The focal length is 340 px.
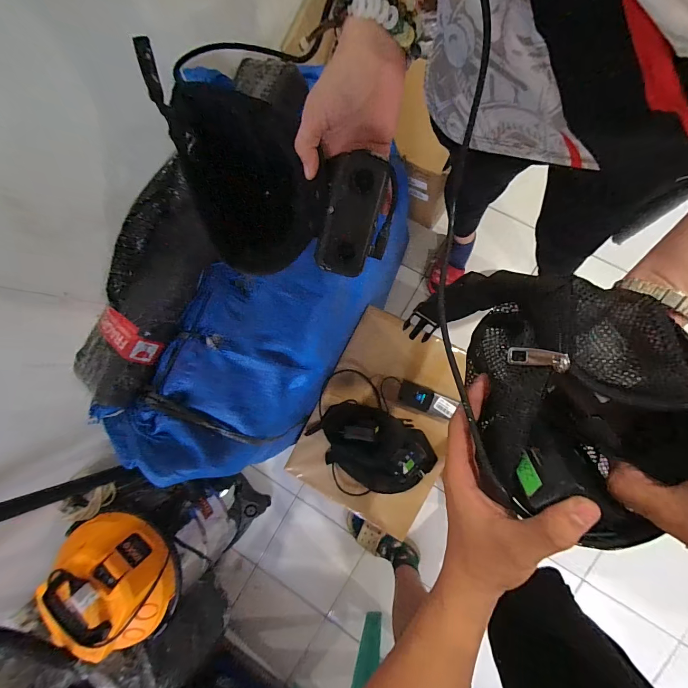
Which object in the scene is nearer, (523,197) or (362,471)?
(362,471)

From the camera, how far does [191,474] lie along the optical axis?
62.0 cm

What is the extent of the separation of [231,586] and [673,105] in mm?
1521

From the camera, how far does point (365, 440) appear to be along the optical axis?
0.91m

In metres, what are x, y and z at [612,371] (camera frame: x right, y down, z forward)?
(0.184, 0.019, 0.232)

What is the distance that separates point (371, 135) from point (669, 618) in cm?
152.7

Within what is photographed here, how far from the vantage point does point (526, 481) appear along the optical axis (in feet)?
0.76

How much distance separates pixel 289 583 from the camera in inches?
48.18

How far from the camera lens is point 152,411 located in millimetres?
611

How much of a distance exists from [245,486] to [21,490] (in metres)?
0.58

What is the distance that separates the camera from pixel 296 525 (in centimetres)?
119.6

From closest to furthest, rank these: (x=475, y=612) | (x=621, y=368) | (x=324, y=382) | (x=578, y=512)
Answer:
(x=578, y=512)
(x=621, y=368)
(x=475, y=612)
(x=324, y=382)

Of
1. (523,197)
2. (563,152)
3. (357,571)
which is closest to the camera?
(563,152)

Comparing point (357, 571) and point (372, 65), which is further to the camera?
point (357, 571)

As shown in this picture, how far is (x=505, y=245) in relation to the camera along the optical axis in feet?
3.71

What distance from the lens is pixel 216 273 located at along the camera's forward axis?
619 millimetres

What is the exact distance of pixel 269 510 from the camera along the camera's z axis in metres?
1.19

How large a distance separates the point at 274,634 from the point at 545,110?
1.57 m

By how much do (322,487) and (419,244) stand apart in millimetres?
828

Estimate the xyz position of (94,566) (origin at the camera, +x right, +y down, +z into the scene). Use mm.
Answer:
(-523, 467, 712)

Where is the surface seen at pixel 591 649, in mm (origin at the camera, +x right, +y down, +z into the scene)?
(360, 445, 496)

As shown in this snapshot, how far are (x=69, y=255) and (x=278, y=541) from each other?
1082 mm

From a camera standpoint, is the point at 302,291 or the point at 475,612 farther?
the point at 302,291
